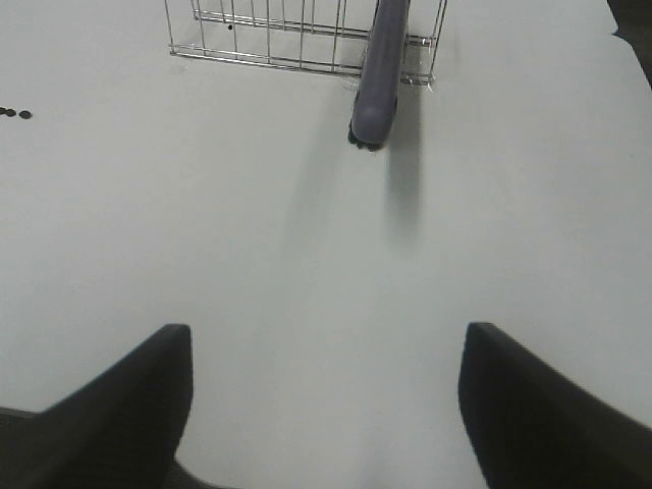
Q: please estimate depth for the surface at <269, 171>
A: It's roughly 45.7 cm from the lens.
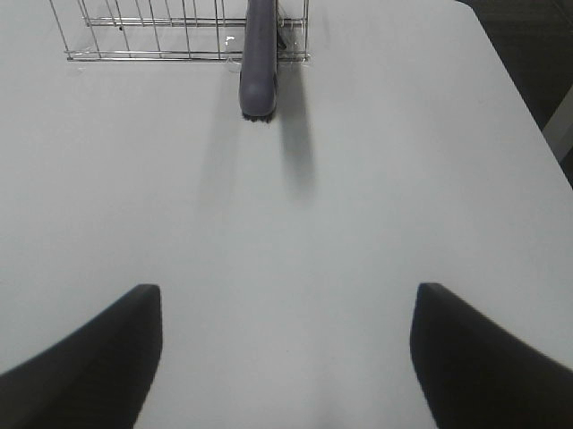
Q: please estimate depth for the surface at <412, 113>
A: It's roughly 50.1 cm from the lens.
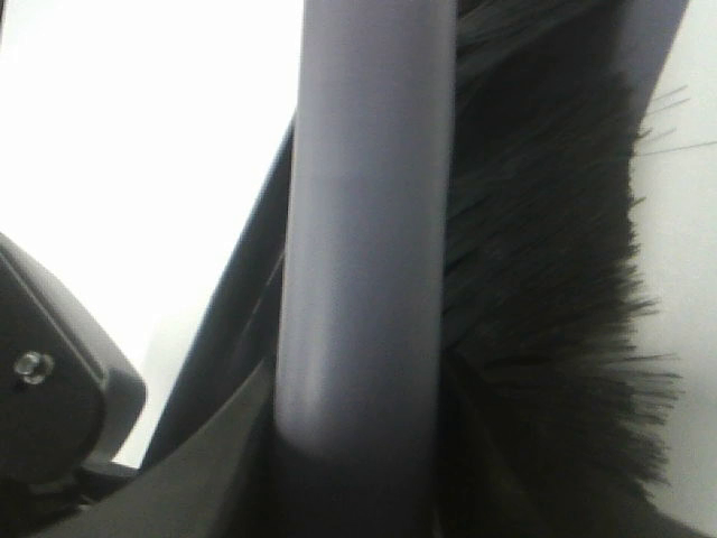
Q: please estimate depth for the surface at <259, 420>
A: It's roughly 9.0 cm from the lens.
